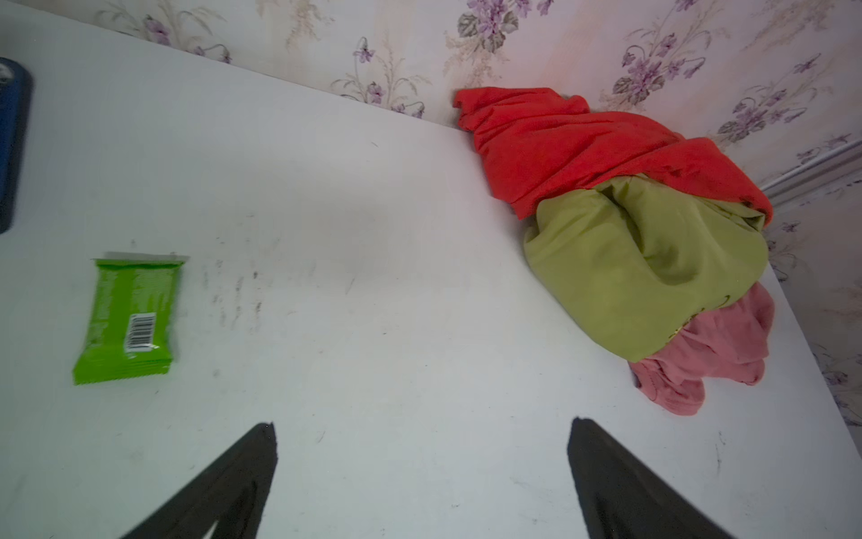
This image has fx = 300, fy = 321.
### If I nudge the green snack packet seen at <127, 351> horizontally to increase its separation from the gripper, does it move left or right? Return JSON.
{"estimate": "left"}

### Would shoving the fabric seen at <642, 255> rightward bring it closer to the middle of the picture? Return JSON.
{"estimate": "no"}

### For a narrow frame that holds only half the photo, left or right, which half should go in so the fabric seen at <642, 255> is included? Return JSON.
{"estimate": "right"}

